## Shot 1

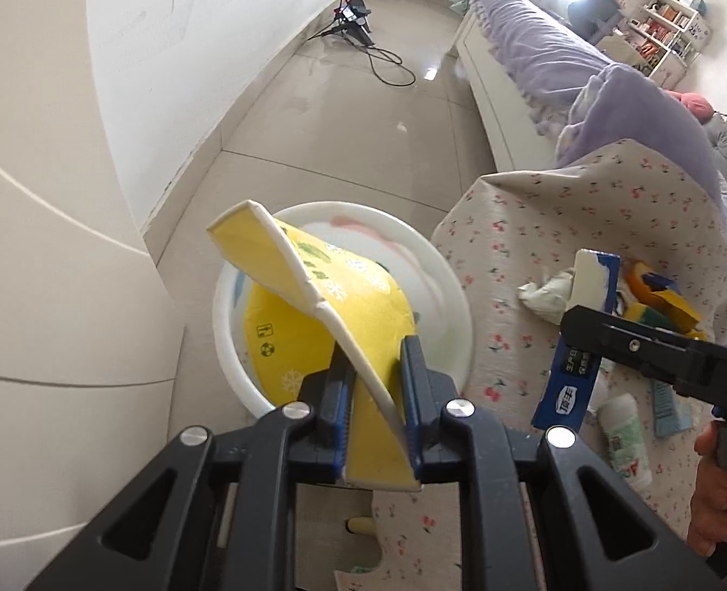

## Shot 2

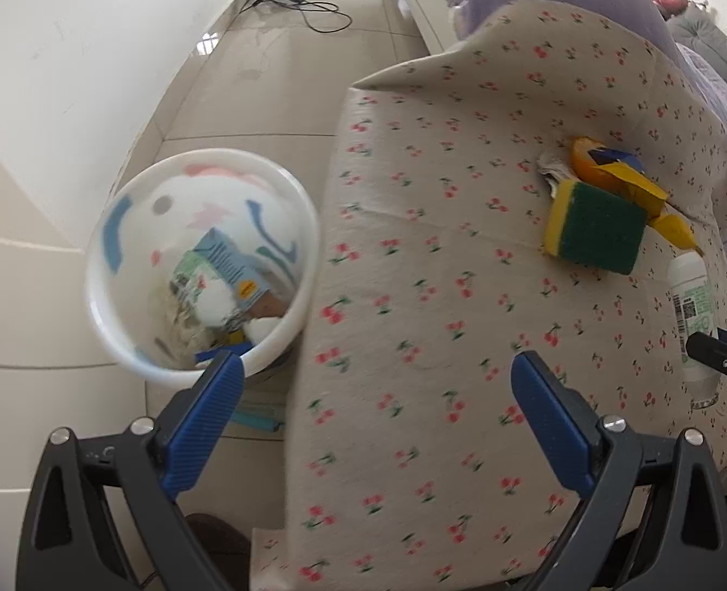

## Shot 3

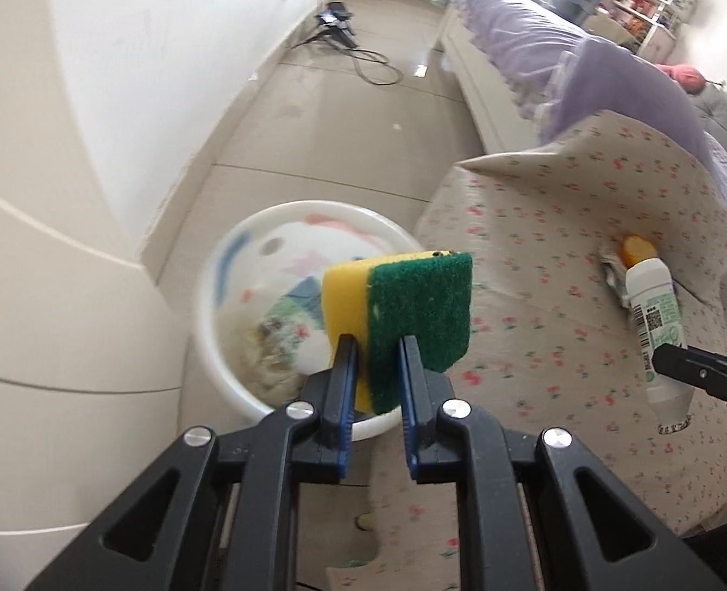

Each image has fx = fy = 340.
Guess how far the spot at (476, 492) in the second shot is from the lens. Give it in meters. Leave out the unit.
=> 0.167
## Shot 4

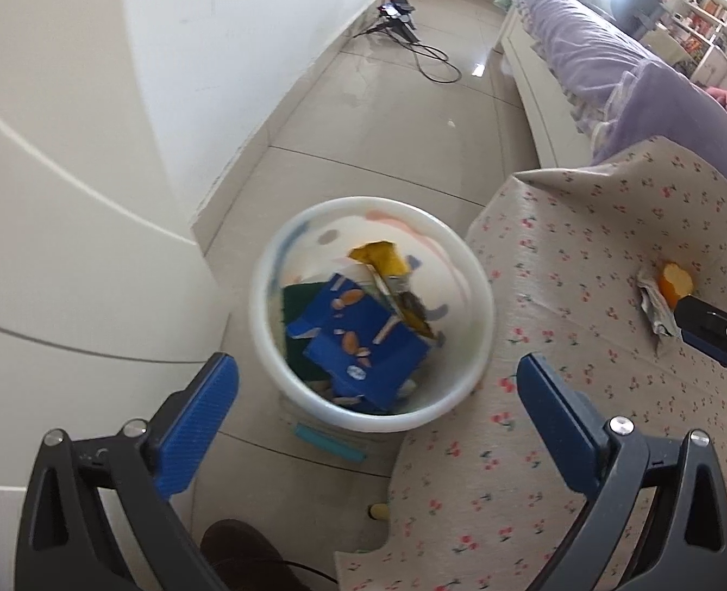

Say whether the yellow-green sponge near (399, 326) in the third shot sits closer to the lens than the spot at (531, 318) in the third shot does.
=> Yes.
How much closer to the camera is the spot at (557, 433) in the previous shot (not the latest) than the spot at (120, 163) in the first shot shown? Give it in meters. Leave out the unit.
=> 0.246
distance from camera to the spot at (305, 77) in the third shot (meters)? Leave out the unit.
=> 0.925
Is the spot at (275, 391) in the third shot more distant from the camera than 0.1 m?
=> Yes.
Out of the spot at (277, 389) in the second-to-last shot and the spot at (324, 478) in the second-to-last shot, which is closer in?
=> spot at (324, 478) in the second-to-last shot
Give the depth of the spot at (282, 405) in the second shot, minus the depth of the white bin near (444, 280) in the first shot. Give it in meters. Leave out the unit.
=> 0.083
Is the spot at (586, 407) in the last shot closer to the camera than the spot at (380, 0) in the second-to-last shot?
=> Yes.
